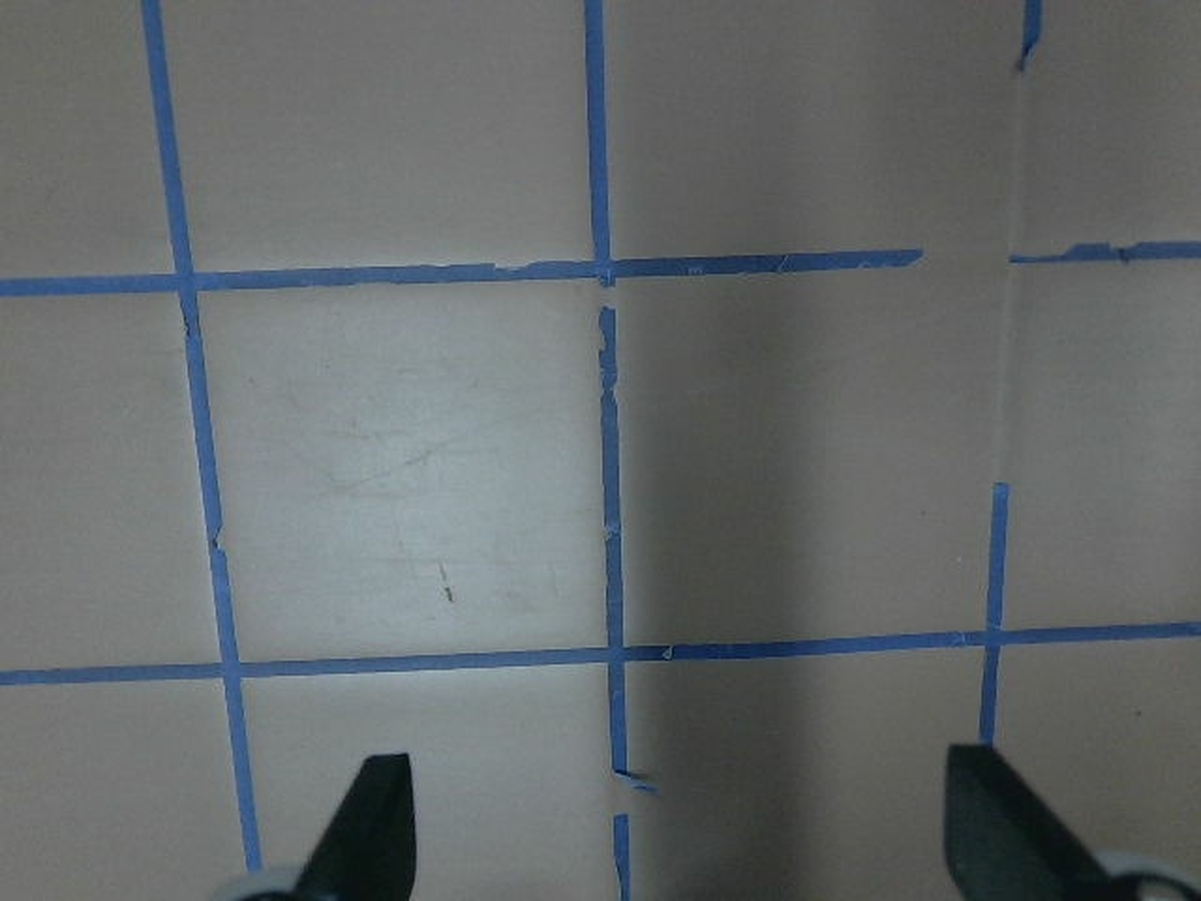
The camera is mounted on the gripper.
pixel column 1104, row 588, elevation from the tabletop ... 0.0 centimeters
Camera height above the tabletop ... 51.6 centimeters
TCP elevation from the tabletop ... 37.0 centimeters
